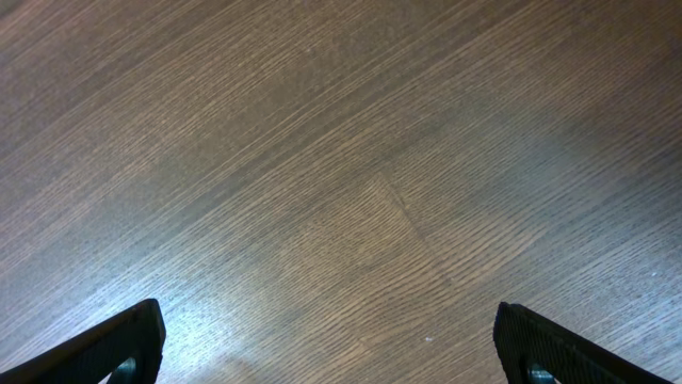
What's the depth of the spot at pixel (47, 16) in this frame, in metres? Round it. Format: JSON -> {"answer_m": 0.28}
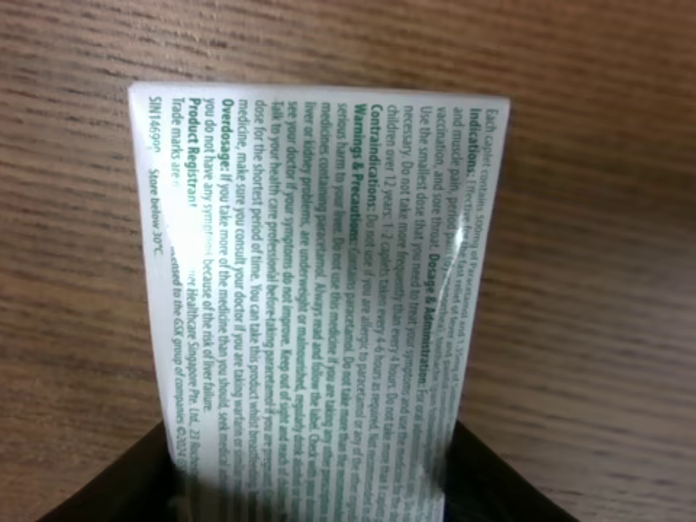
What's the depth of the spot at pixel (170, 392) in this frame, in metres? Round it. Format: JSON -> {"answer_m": 0.07}
